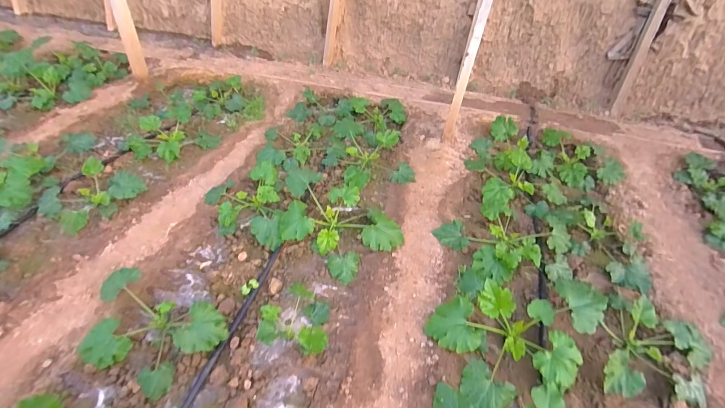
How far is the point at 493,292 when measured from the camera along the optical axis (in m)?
1.746

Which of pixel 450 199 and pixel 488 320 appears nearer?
pixel 488 320

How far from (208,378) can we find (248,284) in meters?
0.491

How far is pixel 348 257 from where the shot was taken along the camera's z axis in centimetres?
208.5

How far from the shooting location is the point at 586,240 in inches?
94.17

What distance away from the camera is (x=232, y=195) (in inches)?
93.95

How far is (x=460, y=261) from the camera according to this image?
2138 millimetres

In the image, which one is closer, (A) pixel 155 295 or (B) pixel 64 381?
(B) pixel 64 381

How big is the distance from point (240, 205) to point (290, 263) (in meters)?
0.610

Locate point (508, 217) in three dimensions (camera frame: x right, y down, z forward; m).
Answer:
(0.991, 0.090, 2.365)

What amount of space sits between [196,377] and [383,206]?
1.533 m

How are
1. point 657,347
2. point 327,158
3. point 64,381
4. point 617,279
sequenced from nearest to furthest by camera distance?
1. point 64,381
2. point 657,347
3. point 617,279
4. point 327,158

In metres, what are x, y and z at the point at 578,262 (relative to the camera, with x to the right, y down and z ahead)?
(1.397, 0.380, 2.255)

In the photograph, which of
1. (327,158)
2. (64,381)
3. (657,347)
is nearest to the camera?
(64,381)

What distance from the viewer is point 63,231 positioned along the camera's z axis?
2135 mm

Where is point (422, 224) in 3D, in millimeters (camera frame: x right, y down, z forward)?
(414, 139, 2401)

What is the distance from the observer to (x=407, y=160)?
9.651 ft

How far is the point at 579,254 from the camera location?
2288mm

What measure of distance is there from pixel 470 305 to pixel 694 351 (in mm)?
1143

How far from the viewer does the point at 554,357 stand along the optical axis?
158.2 centimetres

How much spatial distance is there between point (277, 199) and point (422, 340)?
1.269 metres

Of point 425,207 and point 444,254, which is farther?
point 425,207

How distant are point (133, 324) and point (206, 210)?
2.766 feet
